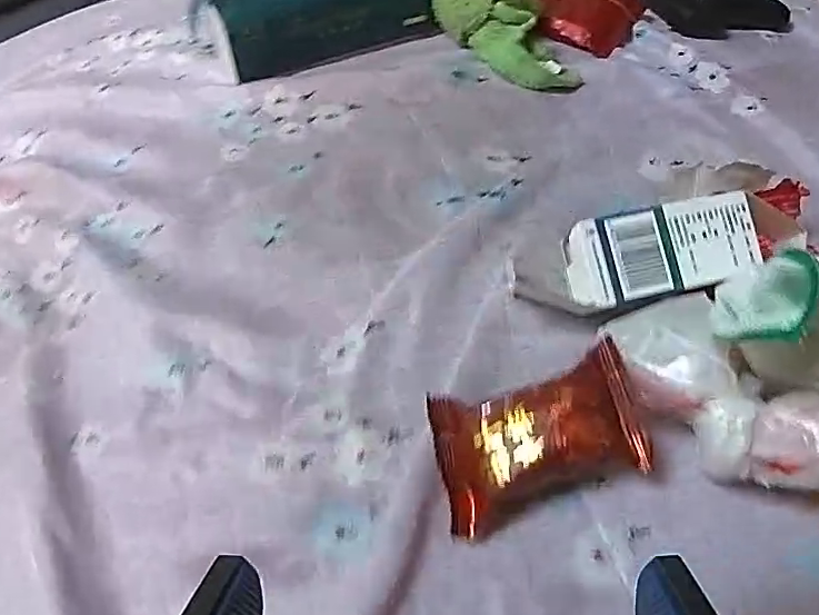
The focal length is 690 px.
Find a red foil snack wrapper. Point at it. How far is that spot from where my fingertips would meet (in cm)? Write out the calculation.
Where the fingertips would meet: at (450, 566), depth ≈ 13.1 cm
Red foil snack wrapper: at (538, 445), depth ≈ 21.8 cm
Ahead = object depth - fingertip depth = 21.8 - 13.1 = 8.7 cm
Right of the fingertips ≈ 2.8 cm
Down from the fingertips ≈ -1.7 cm
Total distance = √(ahead² + right² + down²) = √(8.7² + 2.8² + (-1.7)²) = 9.3 cm
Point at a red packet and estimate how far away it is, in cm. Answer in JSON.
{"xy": [581, 8], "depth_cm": 42.4}
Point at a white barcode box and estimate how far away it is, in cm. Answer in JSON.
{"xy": [665, 256], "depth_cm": 25.6}
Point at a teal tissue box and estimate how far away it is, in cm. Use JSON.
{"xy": [335, 16], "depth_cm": 39.0}
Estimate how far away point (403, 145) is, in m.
0.36
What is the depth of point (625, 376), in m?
0.23
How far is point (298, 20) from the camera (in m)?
0.38
